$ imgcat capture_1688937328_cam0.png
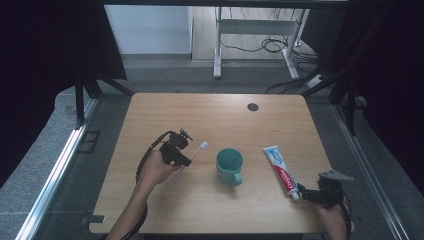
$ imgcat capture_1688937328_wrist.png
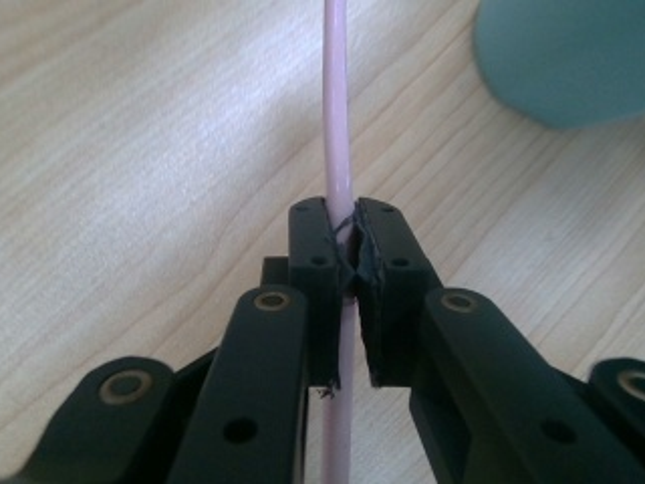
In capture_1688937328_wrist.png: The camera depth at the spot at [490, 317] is 7.4 cm.
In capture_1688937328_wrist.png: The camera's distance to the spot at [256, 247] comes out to 15.8 cm.
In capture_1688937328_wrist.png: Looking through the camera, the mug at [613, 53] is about 12.5 cm away.
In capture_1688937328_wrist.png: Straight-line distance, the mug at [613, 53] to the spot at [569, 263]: 8.7 cm.
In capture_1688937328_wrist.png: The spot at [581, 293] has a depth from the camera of 18.3 cm.
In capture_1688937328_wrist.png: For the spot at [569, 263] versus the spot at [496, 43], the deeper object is the spot at [569, 263].
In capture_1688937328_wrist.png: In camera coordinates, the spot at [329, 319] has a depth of 8.6 cm.
